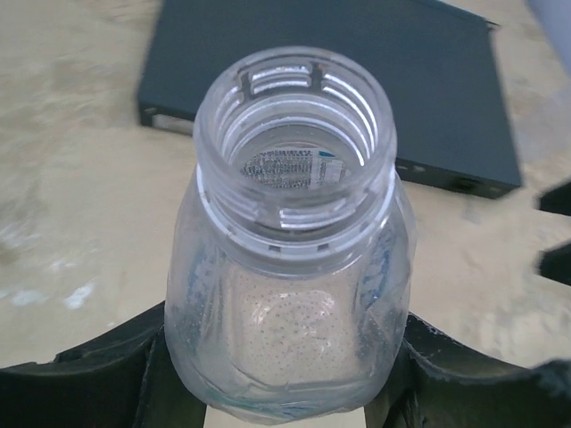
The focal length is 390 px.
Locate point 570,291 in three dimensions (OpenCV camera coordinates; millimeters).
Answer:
(361, 98, 462)

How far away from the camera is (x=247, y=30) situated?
41.6 centimetres

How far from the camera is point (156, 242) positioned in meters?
0.35

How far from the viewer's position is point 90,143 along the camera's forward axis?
369 mm

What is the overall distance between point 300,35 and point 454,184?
9.88 inches

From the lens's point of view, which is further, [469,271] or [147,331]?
[469,271]

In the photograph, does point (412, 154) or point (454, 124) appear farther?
point (454, 124)

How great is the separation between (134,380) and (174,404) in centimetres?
2.7

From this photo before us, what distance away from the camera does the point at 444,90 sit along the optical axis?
47.0 cm

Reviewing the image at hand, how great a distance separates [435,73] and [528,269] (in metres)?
0.27

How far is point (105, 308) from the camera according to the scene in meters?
0.32

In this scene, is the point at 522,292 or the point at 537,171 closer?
the point at 522,292

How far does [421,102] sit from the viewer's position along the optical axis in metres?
0.45

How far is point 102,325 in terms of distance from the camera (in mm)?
315

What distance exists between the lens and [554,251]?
188mm

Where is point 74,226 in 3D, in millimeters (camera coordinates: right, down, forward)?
(-179, 10, 338)

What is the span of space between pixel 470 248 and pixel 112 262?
1.255 ft

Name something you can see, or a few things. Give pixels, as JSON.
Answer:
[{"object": "clear bottle", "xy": [291, 232]}]
